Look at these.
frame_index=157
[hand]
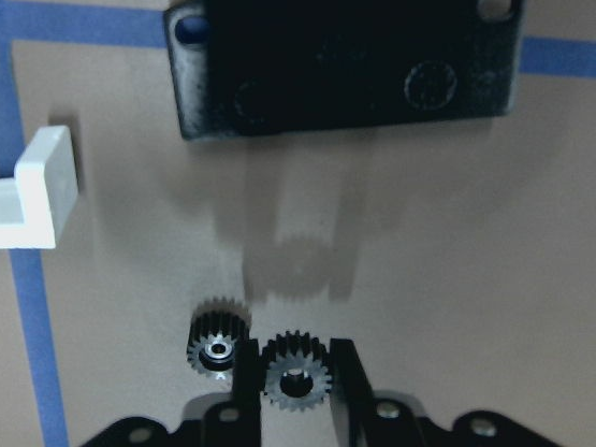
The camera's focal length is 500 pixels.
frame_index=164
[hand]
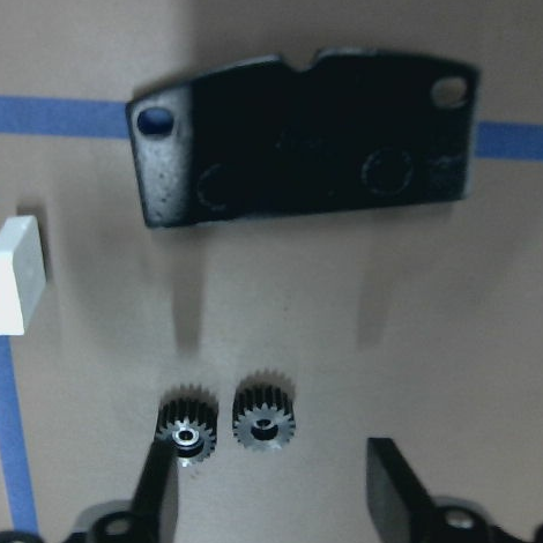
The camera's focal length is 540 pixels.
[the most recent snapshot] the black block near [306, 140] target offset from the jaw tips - Right by 8 millimeters, up by 94 millimeters, back by 10 millimeters
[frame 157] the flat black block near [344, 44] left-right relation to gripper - Right
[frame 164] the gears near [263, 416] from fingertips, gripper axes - Left by 1 millimeter, up by 7 millimeters, forward by 22 millimeters
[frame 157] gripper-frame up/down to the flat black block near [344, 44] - Up by 98 millimeters
